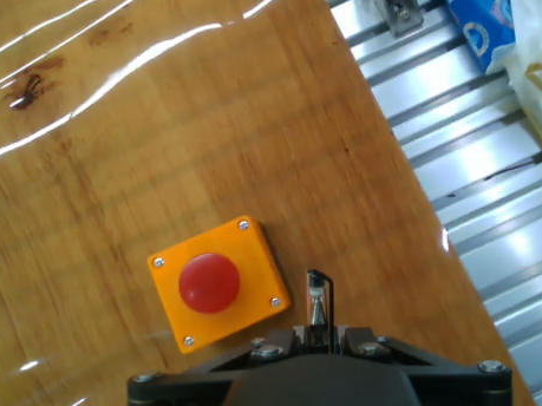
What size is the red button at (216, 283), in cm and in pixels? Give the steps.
Actual span: about 3.9 cm
Edge pixels: (178, 283), (239, 283)
Apparent span = 239 - 178 = 61 px
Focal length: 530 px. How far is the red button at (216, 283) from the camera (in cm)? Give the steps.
Depth = focal length * actual span / apparent span = 530 * 3.9 / 61 = 33.9 cm
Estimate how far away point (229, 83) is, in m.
0.46
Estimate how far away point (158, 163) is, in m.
0.45
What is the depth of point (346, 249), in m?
0.43
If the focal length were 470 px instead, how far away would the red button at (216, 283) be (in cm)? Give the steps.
Depth = focal length * actual span / apparent span = 470 * 3.9 / 61 = 30.0 cm
